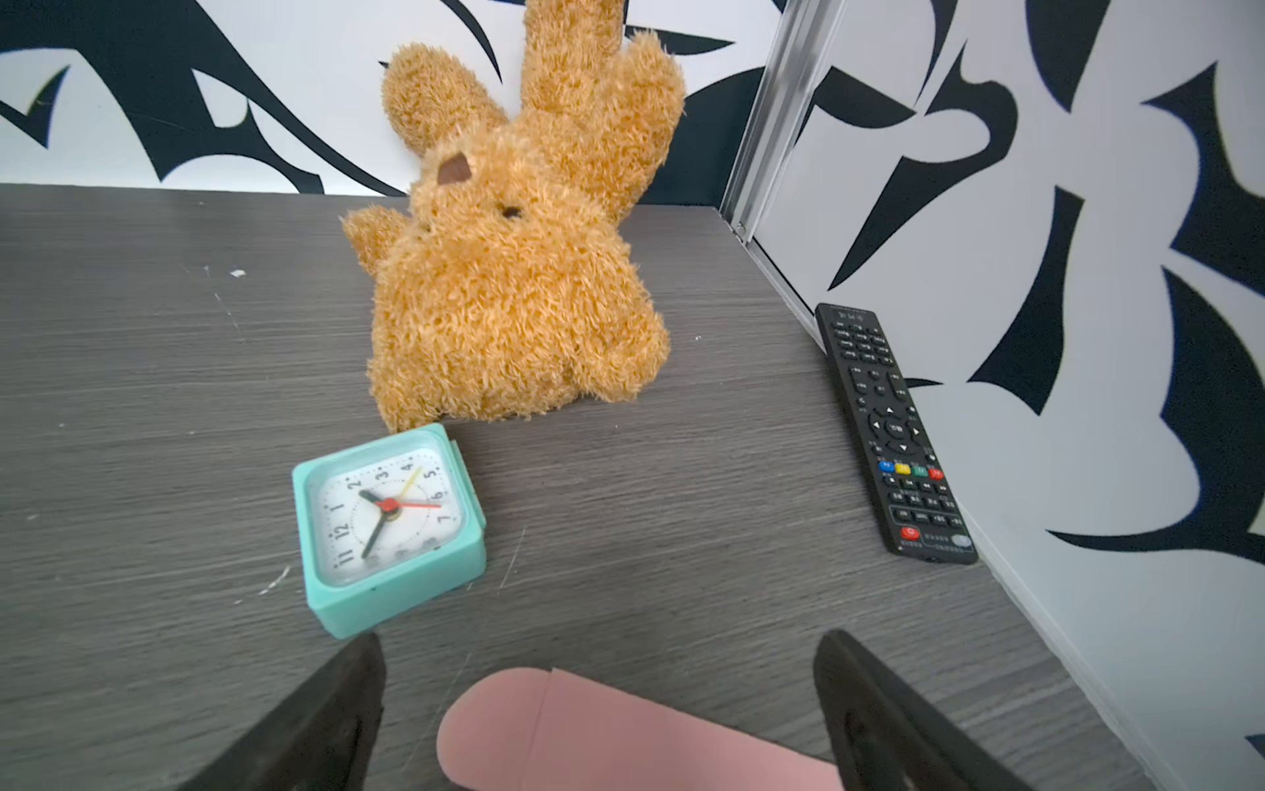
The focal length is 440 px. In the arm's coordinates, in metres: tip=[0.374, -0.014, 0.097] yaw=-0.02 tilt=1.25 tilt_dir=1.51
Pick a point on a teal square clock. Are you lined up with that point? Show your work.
Teal square clock: at (387, 528)
Spot straight below the gripper: (575, 736)
Offset right in the picture ≈ -0.074 m
Offset up in the picture ≈ 0.056 m
Picture right, in the arm's axes = (cos(yaw), sin(yaw)) = (cos(-0.02), sin(-0.02)) = (1.000, -0.020)
Picture up, in the arm's axes = (-sin(yaw), cos(yaw)) = (0.020, 1.000)
Move = offset right × picture right + offset up × picture up = -0.074 × (1.000, -0.020) + 0.056 × (0.020, 1.000) = (-0.073, 0.057) m
New position = tip + move = (0.374, -0.014) + (-0.073, 0.057) = (0.301, 0.043) m
Distance to move = √((-0.073)² + 0.057²) = 0.093 m
Lined up (within 0.02 m)? 0.093 ≥ 0.02, so no
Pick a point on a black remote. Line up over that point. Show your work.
Black remote: at (889, 432)
Spot straight below the gripper: (575, 736)
Offset right in the picture ≈ 0.179 m
Offset up in the picture ≈ 0.137 m
Picture right, in the arm's axes = (cos(yaw), sin(yaw)) = (cos(-0.02), sin(-0.02)) = (1.000, -0.020)
Picture up, in the arm's axes = (-sin(yaw), cos(yaw)) = (0.020, 1.000)
Move = offset right × picture right + offset up × picture up = 0.179 × (1.000, -0.020) + 0.137 × (0.020, 1.000) = (0.182, 0.133) m
New position = tip + move = (0.374, -0.014) + (0.182, 0.133) = (0.556, 0.119) m
Distance to move = √(0.182² + 0.133²) = 0.225 m
Lined up to begin with (within 0.02 m)? 0.225 ≥ 0.02, so no
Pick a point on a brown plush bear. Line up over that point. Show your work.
Brown plush bear: at (520, 275)
Spot straight below the gripper: (575, 736)
Offset right in the picture ≈ -0.032 m
Offset up in the picture ≈ 0.131 m
Picture right, in the arm's axes = (cos(yaw), sin(yaw)) = (cos(-0.02), sin(-0.02)) = (1.000, -0.020)
Picture up, in the arm's axes = (-sin(yaw), cos(yaw)) = (0.020, 1.000)
Move = offset right × picture right + offset up × picture up = -0.032 × (1.000, -0.020) + 0.131 × (0.020, 1.000) = (-0.029, 0.132) m
New position = tip + move = (0.374, -0.014) + (-0.029, 0.132) = (0.345, 0.118) m
Distance to move = √((-0.029)² + 0.132²) = 0.135 m
Lined up to begin with (within 0.02 m)? 0.135 ≥ 0.02, so no
